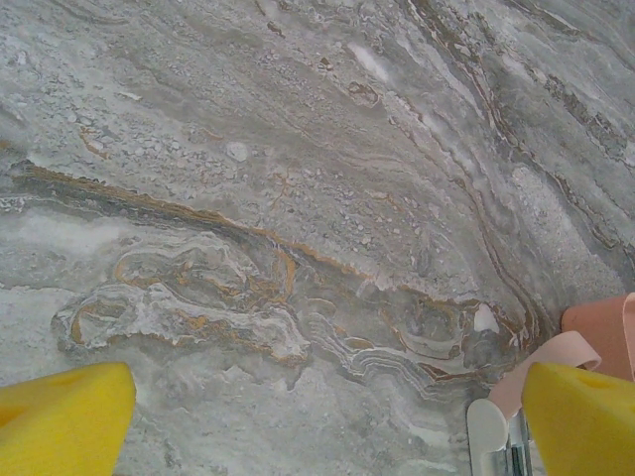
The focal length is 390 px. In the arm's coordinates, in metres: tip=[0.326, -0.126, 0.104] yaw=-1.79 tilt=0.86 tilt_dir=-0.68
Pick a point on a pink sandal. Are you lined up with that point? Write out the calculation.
Pink sandal: pixel (600, 328)
Going straight down, the gripper lands at: (234, 373)
Offset right in the picture ~ 0.221 m
Offset up in the picture ~ 0.025 m
Picture right, in the arm's axes = (cos(yaw), sin(yaw)) = (cos(-1.79), sin(-1.79)) = (-0.217, -0.976)
Picture up, in the arm's axes = (-sin(yaw), cos(yaw)) = (0.976, -0.217)
Move = offset right * picture right + offset up * picture up = 0.221 * (-0.217, -0.976) + 0.025 * (0.976, -0.217) = (-0.024, -0.221) m
Target = tip + move = (0.326, -0.126) + (-0.024, -0.221) = (0.302, -0.347) m
Length of the move = sqrt((-0.024)**2 + (-0.221)**2) = 0.222 m
Lined up (within 0.02 m)? 0.222 >= 0.02, so no
